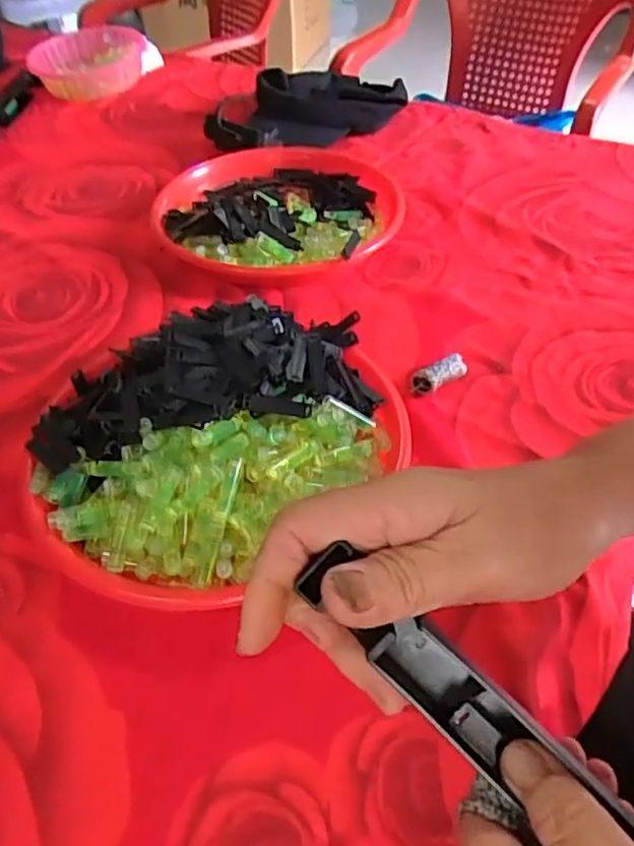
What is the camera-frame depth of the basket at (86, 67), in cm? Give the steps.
Opposite edges: (27, 68), (147, 41)
True span across the view ≈ 17.4 cm
Span in pixels = √((147 - 27)² + (68 - 41)²) = 123 px
Focal length ≈ 640 px
Depth = focal length · true span / span in pixels = 640 · 17.4 / 123 = 90.5 cm
